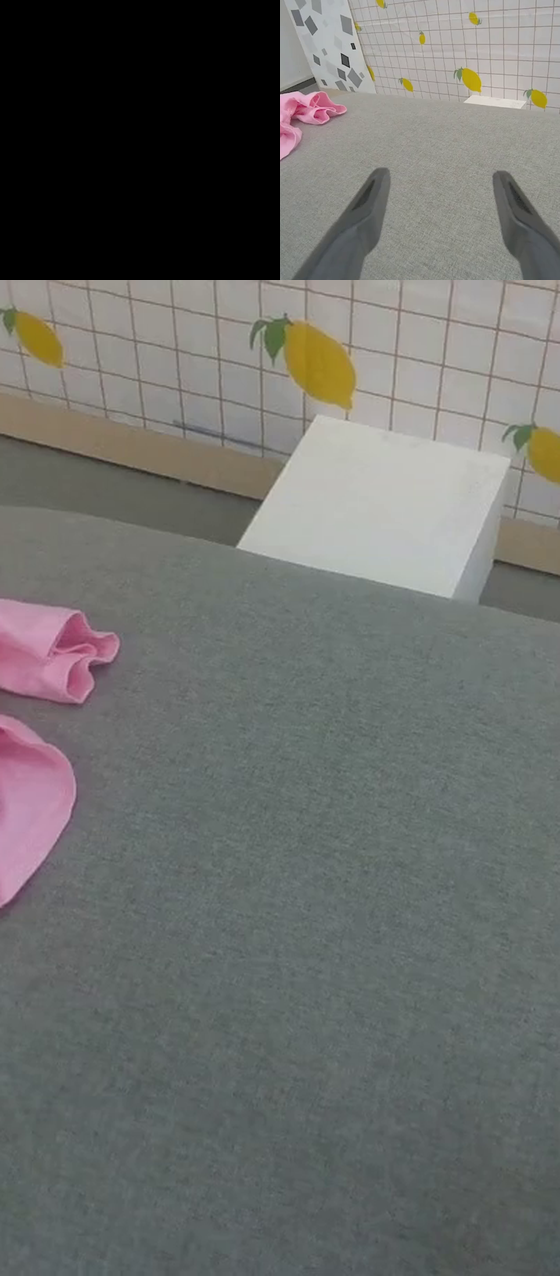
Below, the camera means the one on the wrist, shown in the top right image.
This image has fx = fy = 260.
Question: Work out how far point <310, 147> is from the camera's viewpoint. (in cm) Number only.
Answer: 40.7

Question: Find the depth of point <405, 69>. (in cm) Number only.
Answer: 116.0

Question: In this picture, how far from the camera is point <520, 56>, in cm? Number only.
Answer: 82.8

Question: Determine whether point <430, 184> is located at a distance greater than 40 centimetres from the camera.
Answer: No.

